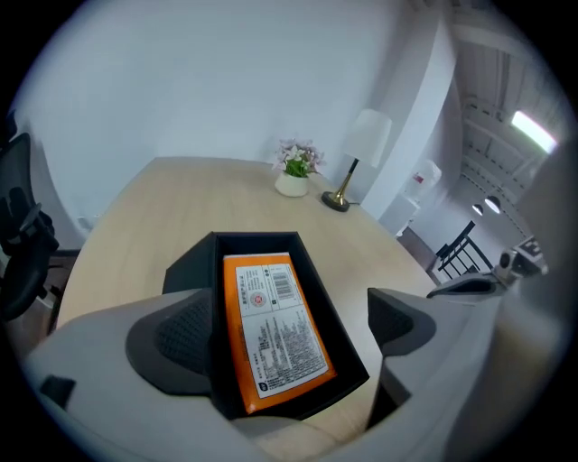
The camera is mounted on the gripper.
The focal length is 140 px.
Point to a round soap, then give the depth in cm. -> This photo doesn't show any round soap.
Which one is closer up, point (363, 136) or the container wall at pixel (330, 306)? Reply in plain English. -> The container wall at pixel (330, 306) sits closer.
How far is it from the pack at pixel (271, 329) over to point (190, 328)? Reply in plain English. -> My estimate is 7.0 cm.
